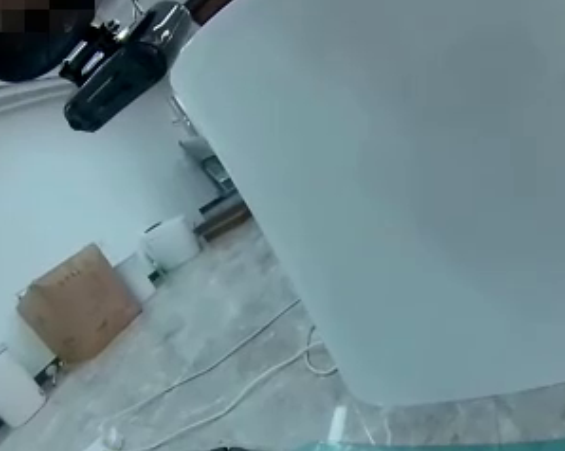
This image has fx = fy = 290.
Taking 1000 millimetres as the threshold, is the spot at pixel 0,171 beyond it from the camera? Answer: yes
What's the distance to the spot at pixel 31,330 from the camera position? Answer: 167.6 centimetres
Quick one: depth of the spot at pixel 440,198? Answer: 27.6 centimetres
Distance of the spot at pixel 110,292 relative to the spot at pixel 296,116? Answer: 195.3 centimetres
